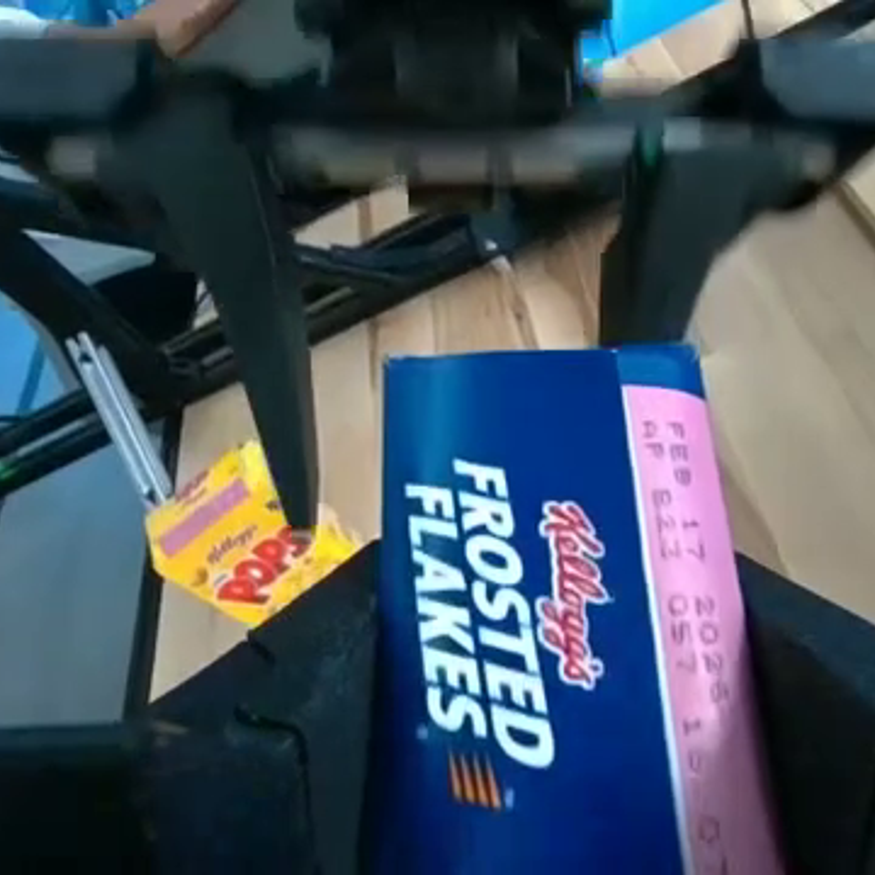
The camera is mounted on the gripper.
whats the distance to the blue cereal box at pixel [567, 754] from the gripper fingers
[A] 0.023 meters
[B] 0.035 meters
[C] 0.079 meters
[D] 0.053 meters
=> B
